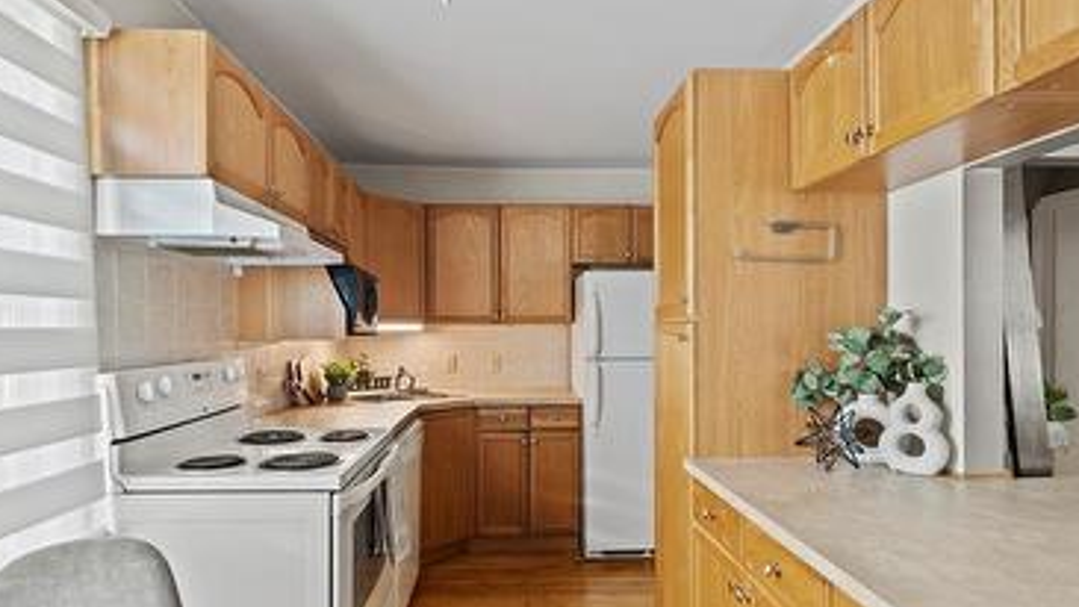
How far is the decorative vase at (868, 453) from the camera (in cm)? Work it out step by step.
Opposite edges: (867, 394), (877, 464)
Real span ≈ 20.3 cm
Span in the image = √((877 − 867)² + (464 − 394)²) = 71 px
Focal length ≈ 710 px
Distance from the camera = focal length × real span / span in the image = 710 × 20.3 / 71 = 203.0 cm
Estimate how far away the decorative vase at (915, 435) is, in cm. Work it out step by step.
Opposite edges: (915, 383), (915, 475)
Real span ≈ 25.5 cm
Span in the image = 475 − 383 = 92 px
Distance from the camera = focal length × real span / span in the image = 710 × 25.5 / 92 = 196.8 cm
